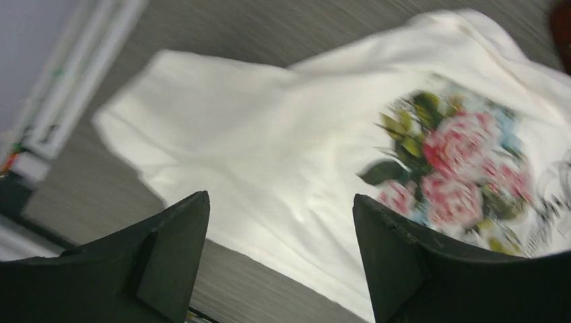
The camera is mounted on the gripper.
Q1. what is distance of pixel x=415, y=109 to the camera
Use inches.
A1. 12.0 in

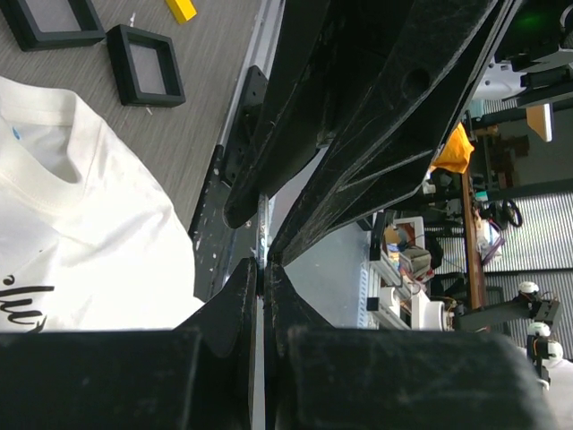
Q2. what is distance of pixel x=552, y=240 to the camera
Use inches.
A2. 142.9 in

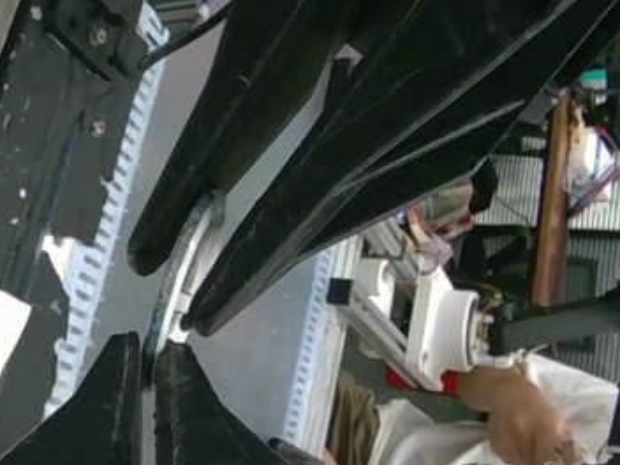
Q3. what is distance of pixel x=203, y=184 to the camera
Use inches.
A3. 5.6 in

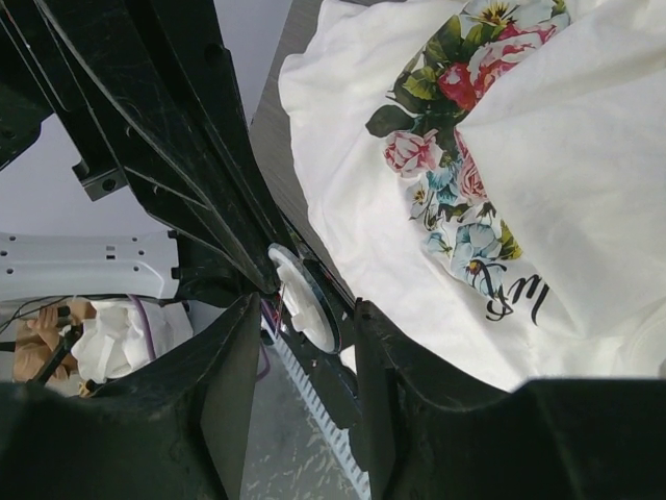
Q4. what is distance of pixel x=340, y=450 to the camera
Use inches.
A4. 18.3 in

